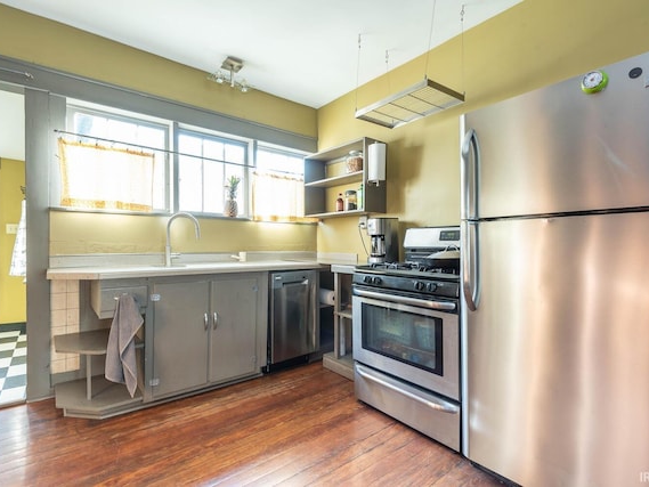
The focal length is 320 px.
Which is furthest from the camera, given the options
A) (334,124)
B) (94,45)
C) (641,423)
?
(334,124)

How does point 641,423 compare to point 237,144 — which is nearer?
point 641,423

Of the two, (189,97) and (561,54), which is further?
(189,97)

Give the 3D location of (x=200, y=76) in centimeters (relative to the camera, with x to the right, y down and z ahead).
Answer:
(-119, -159, 305)

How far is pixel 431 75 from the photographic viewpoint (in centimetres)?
277

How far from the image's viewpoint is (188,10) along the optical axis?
226 cm

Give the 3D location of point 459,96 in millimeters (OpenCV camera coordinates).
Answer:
(949, -1042, 2333)

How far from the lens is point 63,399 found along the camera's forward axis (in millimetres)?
2173

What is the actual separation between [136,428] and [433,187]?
9.02 ft

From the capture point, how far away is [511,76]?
2.32 meters

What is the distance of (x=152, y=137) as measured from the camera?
114 inches

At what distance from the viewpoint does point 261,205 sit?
3451mm

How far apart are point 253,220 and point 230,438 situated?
2070 mm

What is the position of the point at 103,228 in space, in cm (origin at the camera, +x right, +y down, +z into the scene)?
(-180, -12, 256)

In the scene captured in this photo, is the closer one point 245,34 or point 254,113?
point 245,34

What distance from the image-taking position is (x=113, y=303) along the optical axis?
2092 mm

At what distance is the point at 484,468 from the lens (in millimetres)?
1691

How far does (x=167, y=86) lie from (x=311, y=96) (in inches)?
59.0

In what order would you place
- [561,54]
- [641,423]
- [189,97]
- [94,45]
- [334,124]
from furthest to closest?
[334,124], [189,97], [94,45], [561,54], [641,423]

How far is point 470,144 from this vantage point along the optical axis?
1676 mm

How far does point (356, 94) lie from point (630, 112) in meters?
2.56

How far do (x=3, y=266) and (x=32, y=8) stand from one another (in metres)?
3.44

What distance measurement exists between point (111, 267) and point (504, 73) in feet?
10.7
